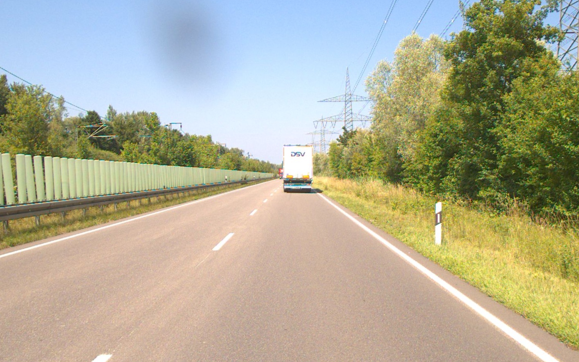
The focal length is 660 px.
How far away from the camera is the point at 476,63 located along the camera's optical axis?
82.4 feet

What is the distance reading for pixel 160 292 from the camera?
28.8 feet

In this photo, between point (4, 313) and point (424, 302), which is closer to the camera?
point (4, 313)

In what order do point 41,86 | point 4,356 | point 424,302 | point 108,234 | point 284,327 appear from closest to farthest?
point 4,356 < point 284,327 < point 424,302 < point 108,234 < point 41,86

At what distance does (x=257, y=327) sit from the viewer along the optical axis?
680 centimetres

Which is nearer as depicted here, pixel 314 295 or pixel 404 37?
pixel 314 295

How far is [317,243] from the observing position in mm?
15093

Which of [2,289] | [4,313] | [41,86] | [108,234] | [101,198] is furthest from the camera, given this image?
[41,86]

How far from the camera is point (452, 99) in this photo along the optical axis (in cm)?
2771

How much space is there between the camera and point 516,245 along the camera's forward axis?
1358 centimetres

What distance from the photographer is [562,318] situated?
6.80 metres

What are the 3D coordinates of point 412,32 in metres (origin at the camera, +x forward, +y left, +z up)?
(45.23, -8.50, 9.74)

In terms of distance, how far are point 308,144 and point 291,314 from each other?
48.2 m

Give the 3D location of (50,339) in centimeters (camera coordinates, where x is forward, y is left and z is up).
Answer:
(633, 226, -143)

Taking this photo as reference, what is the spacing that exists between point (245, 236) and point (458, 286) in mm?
8171

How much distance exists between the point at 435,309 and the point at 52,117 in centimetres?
2267

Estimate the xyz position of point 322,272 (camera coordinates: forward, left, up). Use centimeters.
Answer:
(1055, -52, -139)

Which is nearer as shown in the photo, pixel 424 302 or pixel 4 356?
pixel 4 356

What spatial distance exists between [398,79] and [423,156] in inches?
320

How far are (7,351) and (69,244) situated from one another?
358 inches

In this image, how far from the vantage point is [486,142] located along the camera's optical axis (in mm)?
25494

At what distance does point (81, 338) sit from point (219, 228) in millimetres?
12516

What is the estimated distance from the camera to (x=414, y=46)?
4516 cm
